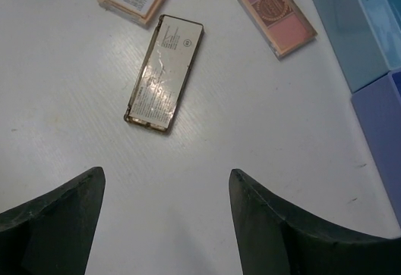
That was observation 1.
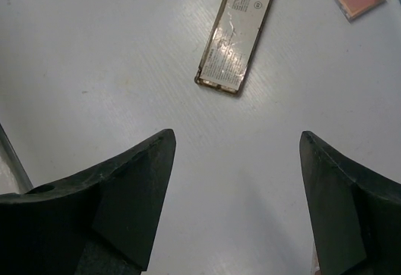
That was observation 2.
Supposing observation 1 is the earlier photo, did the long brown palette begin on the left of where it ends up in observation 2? Yes
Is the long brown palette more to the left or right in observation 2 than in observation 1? Right
